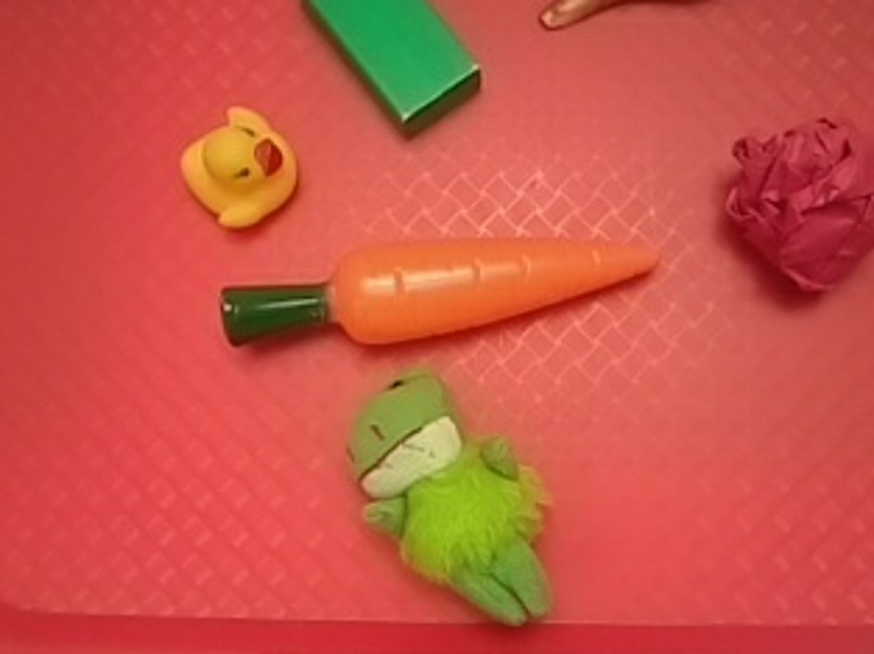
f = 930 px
Relative to the photo, should the green block at x=386, y=26 be pushed down or up so it arrives at the yellow duck?
Answer: Down
Horizontal position check: is the green block at x=386, y=26 right or left of the dark red wrinkled ball in the image?
Answer: Left
Seen from the wrist camera, is moving the green plush frog toward the dark red wrinkled ball a move to the right or to the left?
Answer: Right
